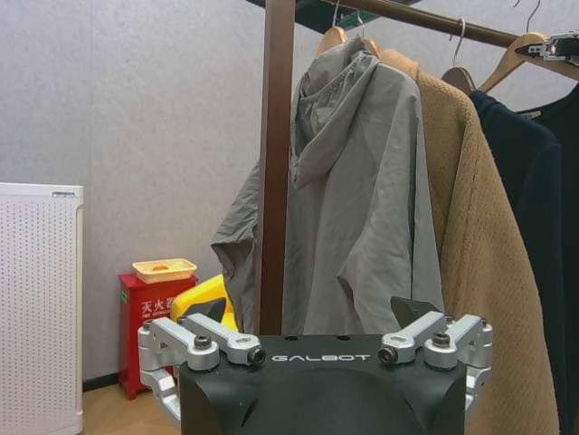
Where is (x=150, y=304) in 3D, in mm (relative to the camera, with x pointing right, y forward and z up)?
(-687, 1721, -398)

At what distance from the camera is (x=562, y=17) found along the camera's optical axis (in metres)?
1.51

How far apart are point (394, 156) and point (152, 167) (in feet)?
5.85

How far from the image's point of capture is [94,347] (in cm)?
179.6

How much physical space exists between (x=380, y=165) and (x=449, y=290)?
0.496 feet

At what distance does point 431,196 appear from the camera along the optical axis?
1.331 ft

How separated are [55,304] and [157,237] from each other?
0.69 metres

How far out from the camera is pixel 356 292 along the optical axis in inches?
13.81

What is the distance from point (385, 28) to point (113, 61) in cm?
159.0

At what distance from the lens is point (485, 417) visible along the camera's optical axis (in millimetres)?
374

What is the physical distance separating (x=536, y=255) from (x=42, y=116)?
1.91m

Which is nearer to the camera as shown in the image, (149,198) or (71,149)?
(71,149)

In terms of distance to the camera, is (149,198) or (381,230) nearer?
(381,230)

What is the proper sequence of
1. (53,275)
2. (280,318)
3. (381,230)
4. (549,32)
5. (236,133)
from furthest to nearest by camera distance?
(236,133) → (549,32) → (53,275) → (280,318) → (381,230)

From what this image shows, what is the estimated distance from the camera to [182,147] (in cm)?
199.2

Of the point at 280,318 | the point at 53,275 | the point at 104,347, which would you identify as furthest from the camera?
the point at 104,347

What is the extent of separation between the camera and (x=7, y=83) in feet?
4.93

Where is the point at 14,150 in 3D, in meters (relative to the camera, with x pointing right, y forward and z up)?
(-1.215, 1.539, 0.310)

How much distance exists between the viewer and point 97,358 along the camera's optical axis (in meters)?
1.80

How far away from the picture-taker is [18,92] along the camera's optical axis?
152.7 centimetres

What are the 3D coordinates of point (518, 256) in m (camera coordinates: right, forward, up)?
(0.236, 0.368, -0.036)

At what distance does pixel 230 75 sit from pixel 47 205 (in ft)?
4.22

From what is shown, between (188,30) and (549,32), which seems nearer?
(549,32)
